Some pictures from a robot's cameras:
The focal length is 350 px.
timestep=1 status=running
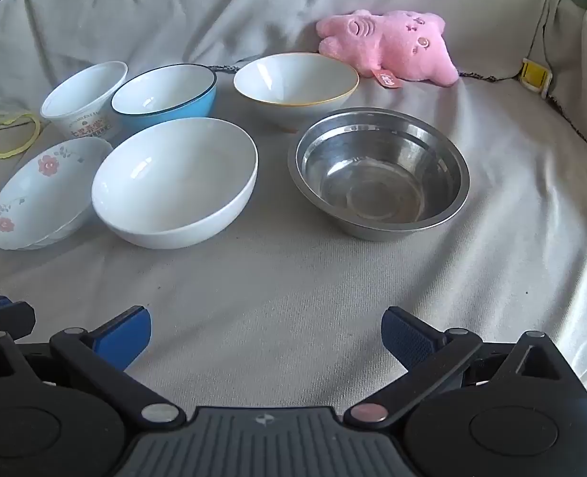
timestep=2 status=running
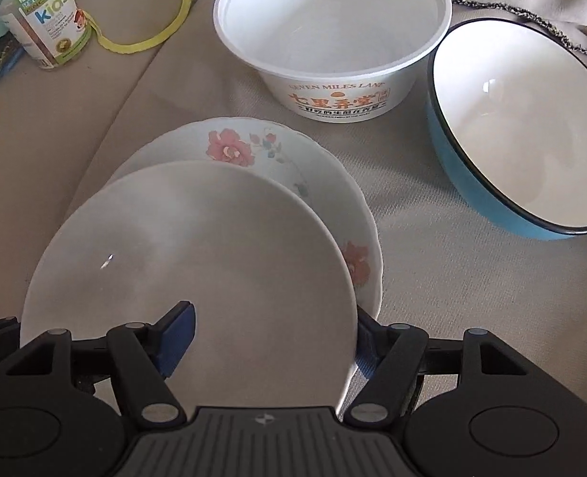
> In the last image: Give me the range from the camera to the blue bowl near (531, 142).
0.216 m
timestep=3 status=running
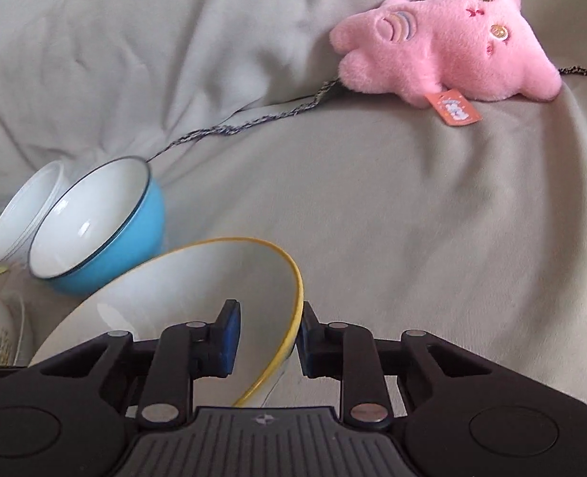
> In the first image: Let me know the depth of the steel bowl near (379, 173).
0.375 m
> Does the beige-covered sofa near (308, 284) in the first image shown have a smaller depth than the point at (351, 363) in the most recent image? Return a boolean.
false
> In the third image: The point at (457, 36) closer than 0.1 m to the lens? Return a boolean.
false
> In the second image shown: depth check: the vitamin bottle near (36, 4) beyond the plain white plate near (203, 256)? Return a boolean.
true
